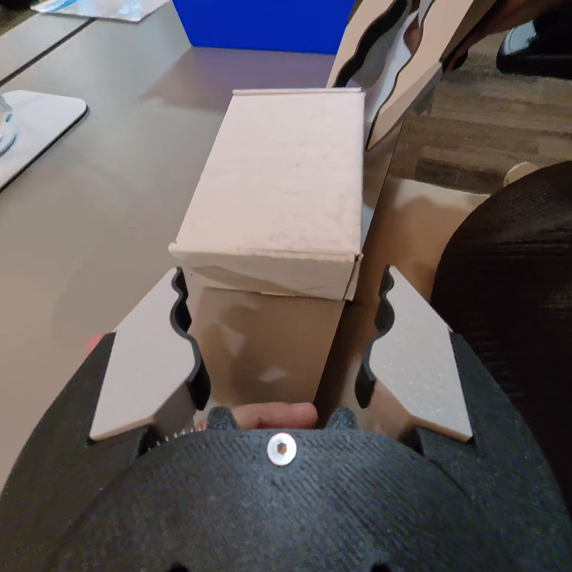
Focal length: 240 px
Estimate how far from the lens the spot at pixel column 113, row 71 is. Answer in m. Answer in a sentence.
Measured from the camera, the spot at pixel column 113, row 71 is 0.352m away.
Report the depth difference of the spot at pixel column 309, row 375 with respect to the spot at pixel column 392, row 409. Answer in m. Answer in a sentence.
The depth of the spot at pixel column 309, row 375 minus the depth of the spot at pixel column 392, row 409 comes out to 0.086m.
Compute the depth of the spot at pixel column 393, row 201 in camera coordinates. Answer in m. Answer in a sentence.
The distance from the camera to the spot at pixel column 393, row 201 comes out to 0.210m.
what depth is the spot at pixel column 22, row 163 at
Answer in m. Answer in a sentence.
The spot at pixel column 22, row 163 sits 0.269m from the camera.
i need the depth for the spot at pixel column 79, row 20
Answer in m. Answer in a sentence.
Looking through the camera, the spot at pixel column 79, row 20 is about 0.451m away.
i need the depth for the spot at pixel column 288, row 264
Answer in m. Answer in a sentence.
Relative to the camera, the spot at pixel column 288, row 264 sits at a depth of 0.131m.
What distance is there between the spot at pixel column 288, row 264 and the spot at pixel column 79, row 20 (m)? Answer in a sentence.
The estimated distance from the spot at pixel column 79, row 20 to the spot at pixel column 288, row 264 is 0.701m.
